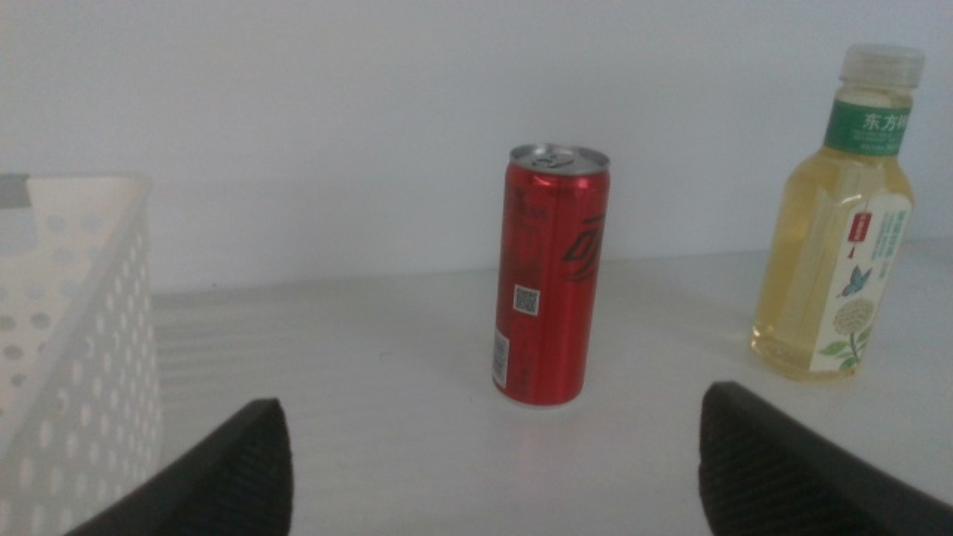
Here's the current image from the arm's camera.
- Find the true width of the can seen at x=550, y=276. Answer in cm.
- Roughly 5.3 cm
- Measure the can seen at x=550, y=276 for me, longest side. Answer in cm.
- Roughly 15.0 cm
- camera to the tea bottle seen at x=842, y=240 distance pls
Answer in cm.
- Roughly 39.4 cm
